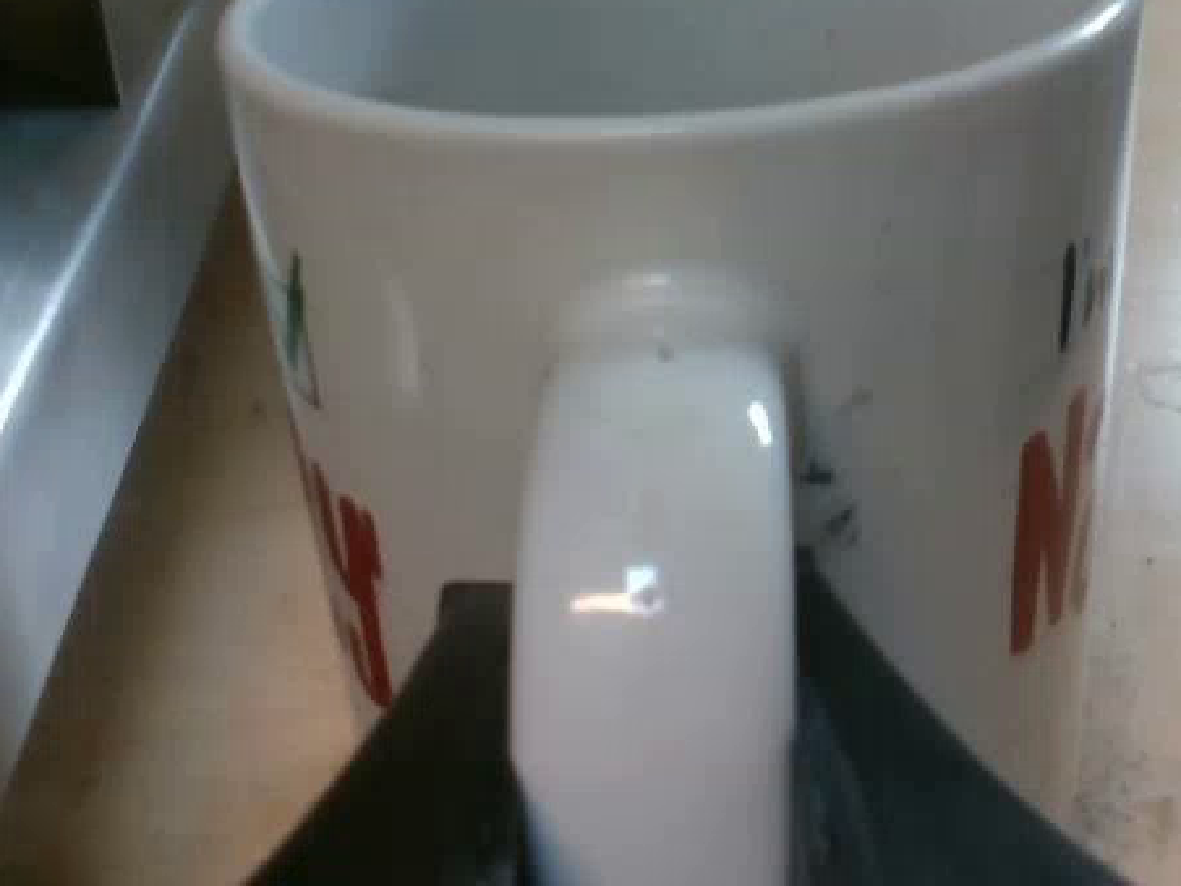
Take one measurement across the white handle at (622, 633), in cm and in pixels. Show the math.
Real span ≈ 1.6 cm
Edges: (510, 633), (795, 633)
Apparent span = 795 − 510 = 285 px
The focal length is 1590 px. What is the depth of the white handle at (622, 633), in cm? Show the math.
Distance from the camera = focal length × real span / apparent span = 1590 × 1.6 / 285 = 8.9 cm
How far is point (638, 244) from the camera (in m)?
0.118
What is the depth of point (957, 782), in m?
0.079
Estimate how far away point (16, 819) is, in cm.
18.5
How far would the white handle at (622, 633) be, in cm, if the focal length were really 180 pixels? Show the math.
Distance from the camera = focal length × real span / apparent span = 180 × 1.6 / 285 = 1.0 cm
